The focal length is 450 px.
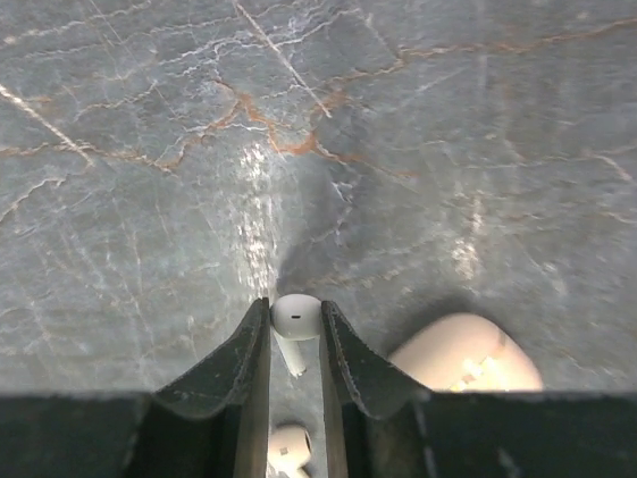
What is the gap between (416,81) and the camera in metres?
0.143

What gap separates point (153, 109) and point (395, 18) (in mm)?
86

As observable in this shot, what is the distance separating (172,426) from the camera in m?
0.036

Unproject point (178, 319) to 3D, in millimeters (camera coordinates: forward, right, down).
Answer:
(173, -55, 32)

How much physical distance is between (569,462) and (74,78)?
177 mm

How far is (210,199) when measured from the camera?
0.159 metres

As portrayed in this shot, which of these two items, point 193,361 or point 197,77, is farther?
point 193,361

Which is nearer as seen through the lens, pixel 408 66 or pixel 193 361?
pixel 408 66

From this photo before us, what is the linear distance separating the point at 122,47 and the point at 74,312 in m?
0.105

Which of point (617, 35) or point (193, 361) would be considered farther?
point (193, 361)

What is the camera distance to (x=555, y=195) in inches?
5.77

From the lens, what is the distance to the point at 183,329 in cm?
17.3

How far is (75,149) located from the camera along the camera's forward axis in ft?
0.526

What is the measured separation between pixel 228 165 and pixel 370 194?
1.99 inches

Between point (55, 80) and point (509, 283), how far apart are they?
0.175 meters

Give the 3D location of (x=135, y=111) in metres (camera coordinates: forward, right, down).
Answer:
(0.155, -0.064, -0.045)

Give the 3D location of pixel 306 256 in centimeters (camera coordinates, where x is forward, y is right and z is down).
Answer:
(16.1, -0.5, 0.6)

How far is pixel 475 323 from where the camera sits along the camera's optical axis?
146 mm

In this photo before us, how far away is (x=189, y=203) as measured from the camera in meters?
0.161

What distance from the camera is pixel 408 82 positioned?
0.470ft

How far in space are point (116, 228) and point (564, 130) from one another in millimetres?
159
